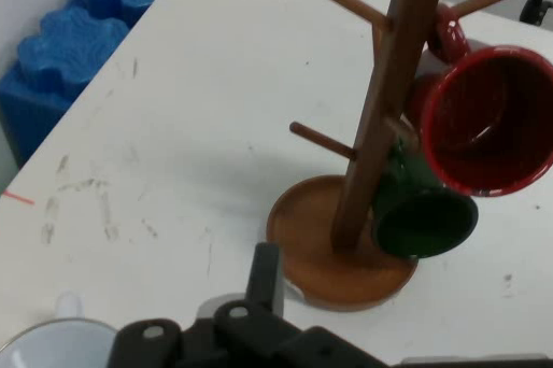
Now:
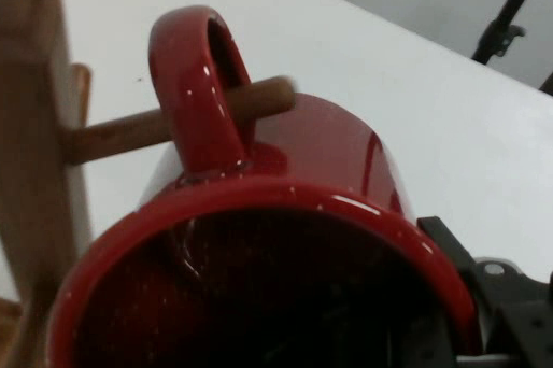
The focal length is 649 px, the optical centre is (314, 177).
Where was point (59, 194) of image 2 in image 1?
[420, 50]
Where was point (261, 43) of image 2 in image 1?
hidden
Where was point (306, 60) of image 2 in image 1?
hidden
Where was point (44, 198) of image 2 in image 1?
[414, 53]
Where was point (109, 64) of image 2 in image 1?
[284, 55]
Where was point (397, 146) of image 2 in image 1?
hidden
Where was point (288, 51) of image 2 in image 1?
hidden
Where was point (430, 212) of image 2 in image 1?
hidden
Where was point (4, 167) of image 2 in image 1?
[407, 36]
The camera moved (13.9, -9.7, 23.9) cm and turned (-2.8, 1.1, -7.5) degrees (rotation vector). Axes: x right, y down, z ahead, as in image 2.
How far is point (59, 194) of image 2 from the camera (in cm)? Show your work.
Same point in image 1: (420, 50)
Lens distortion: small
Without the rotation = (420, 50) rotated by (2.8, -1.1, 7.5) degrees = (426, 32)
Shift in x = 426 - 59 = 367 px
Pixels from centre = 426 - 314 = 112 px
Depth = (focal length * move right - pixels from centre * move ahead) / shift = (649 * 13.9 - 112 * 23.9) / 367 = (9021.1 - 2676.8) / 367 = 6344.3 / 367 = 17.3 cm
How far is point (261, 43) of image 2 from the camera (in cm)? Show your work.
Same point in image 1: hidden, so can't triangulate
Estimated depth ≈ 58.8 cm
